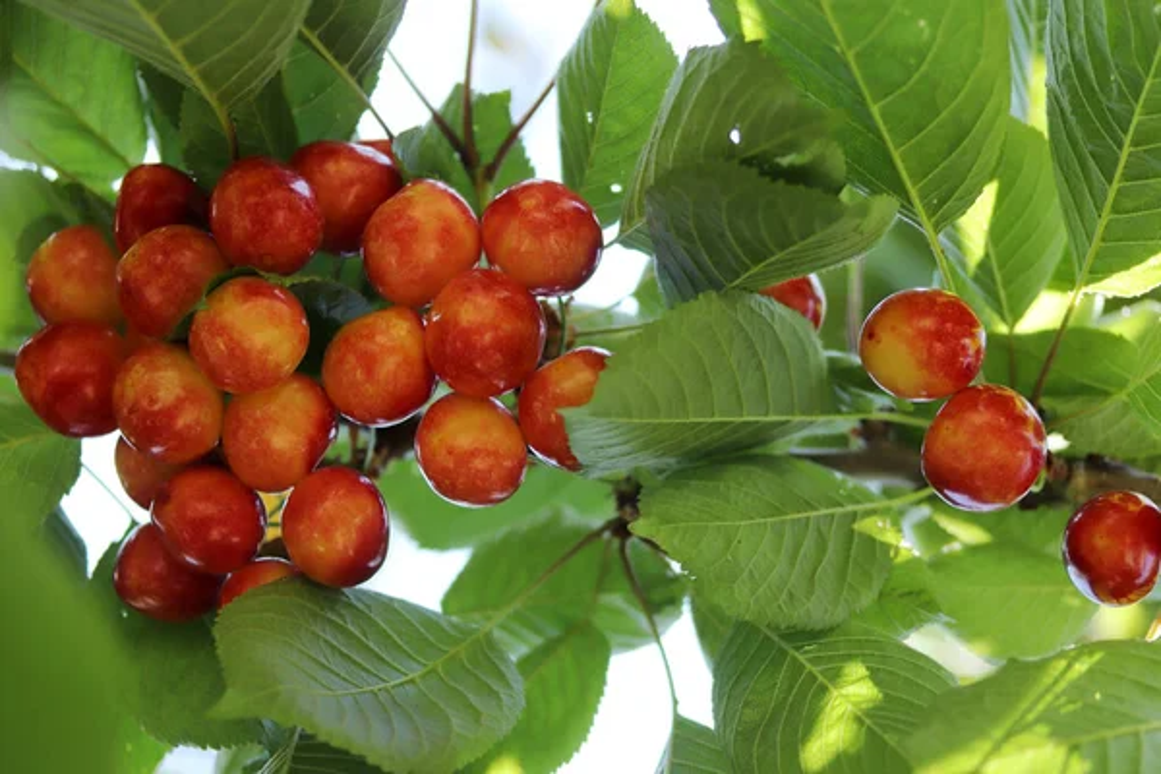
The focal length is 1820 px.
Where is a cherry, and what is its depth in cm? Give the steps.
Position in the image: (484, 333)
Endpoints: (480, 397), (488, 269)
Apparent size = √((488 − 480)² + (397 − 269)²) = 128 px
Physical size ≈ 2.2 cm
Depth = focal length × physical size / apparent size = 1820 × 2.2 / 128 = 31.3 cm
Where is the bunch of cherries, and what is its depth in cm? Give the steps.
Position in the image: (254, 351)
Endpoints: (45, 420), (596, 264)
Apparent size = √((596 − 45)² + (420 − 264)²) = 573 px
Physical size ≈ 10.0 cm
Depth = focal length × physical size / apparent size = 1820 × 10.0 / 573 = 31.8 cm
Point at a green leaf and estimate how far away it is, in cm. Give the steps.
Position in the image: (703, 386)
Endpoints: (569, 438), (817, 341)
Apparent size = √((817 − 569)² + (438 − 341)²) = 266 px
Physical size ≈ 4.6 cm
Depth = focal length × physical size / apparent size = 1820 × 4.6 / 266 = 31.5 cm
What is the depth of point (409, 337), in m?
0.318
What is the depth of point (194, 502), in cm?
31.8
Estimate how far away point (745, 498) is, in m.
0.325
